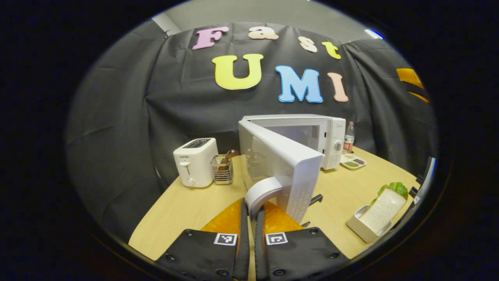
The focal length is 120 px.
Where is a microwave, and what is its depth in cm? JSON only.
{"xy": [314, 130], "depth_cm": 49.1}
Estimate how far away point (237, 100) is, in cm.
72.1
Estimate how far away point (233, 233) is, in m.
0.067
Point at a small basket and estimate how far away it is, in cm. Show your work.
Position in the image: (222, 170)
Edge pixels: (212, 170), (233, 167)
Apparent size = √((233 - 212)² + (170 - 167)²) = 21 px
True size ≈ 8.5 cm
Distance = focal length × true size / apparent size = 120 × 8.5 / 21 = 48.6 cm
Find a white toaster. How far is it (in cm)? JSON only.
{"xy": [193, 155], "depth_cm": 39.8}
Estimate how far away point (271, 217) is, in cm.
9.4
